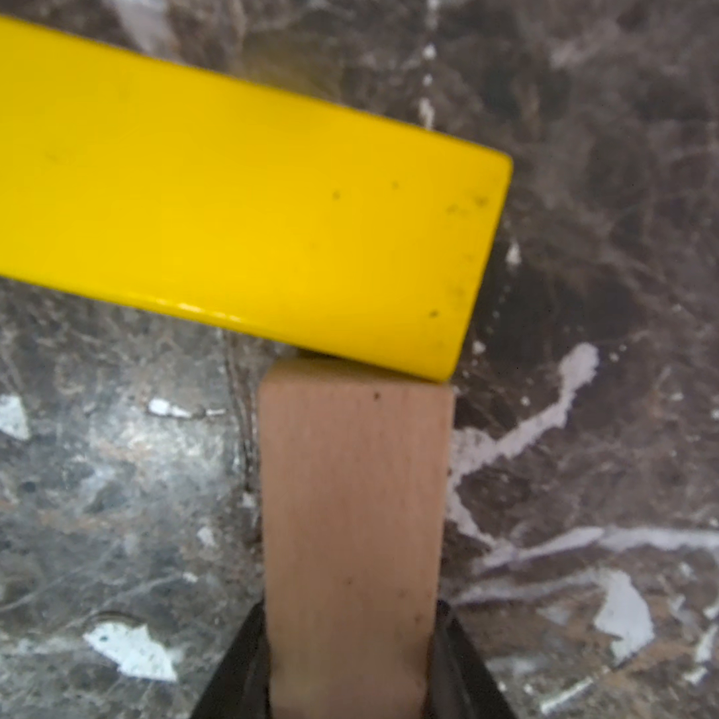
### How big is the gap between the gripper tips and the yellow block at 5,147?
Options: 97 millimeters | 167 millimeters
97 millimeters

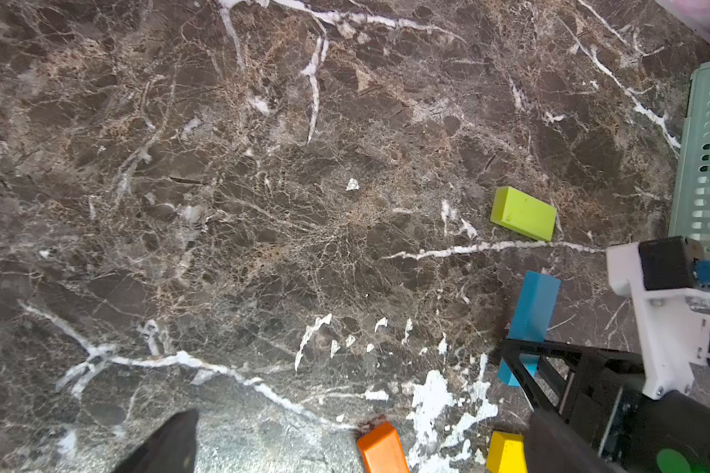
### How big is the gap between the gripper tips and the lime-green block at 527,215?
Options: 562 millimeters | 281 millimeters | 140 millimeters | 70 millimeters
281 millimeters

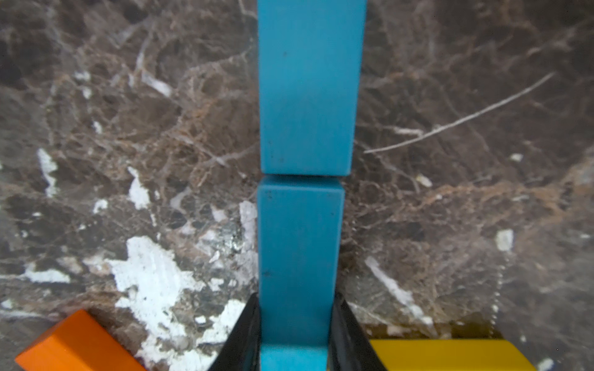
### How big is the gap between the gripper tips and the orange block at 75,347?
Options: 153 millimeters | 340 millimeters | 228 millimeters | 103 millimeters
103 millimeters

